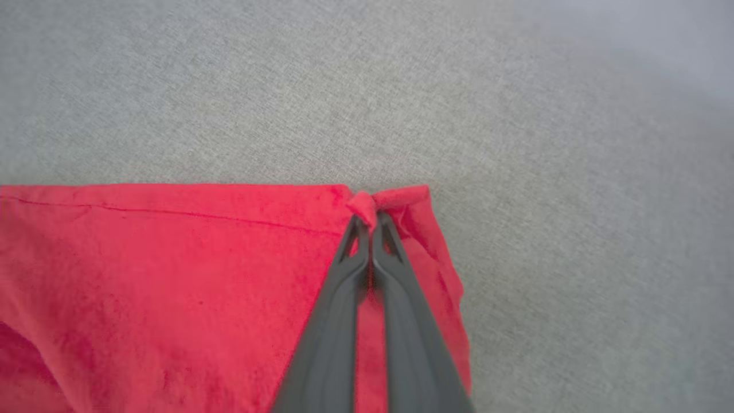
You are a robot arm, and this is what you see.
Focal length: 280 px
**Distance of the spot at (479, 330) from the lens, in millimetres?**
About 165 mm.

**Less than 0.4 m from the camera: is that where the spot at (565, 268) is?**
yes

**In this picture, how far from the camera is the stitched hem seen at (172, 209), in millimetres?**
The stitched hem seen at (172, 209) sits about 164 mm away.

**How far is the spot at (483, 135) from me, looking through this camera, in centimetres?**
Maybe 18.4 cm.

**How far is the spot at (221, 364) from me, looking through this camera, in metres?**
Depth: 0.152 m.

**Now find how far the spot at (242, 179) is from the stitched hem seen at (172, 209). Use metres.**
0.043 m

